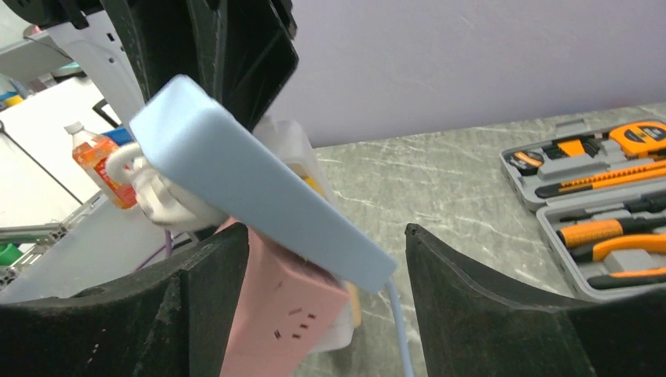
**Question:** Estimate depth: point [269, 270]. I need it in millimeters.
**Answer:** 150

**Question:** Estimate depth: point [211, 151]. I need it in millimeters.
**Answer:** 105

**Question:** Estimate depth: point [185, 166]. I need it in millimeters.
**Answer:** 102

**Question:** Estimate depth: point [435, 23]. I need it in millimeters.
**Answer:** 541

**Question:** Estimate depth: point [34, 51]. I need it in millimeters.
**Answer:** 790

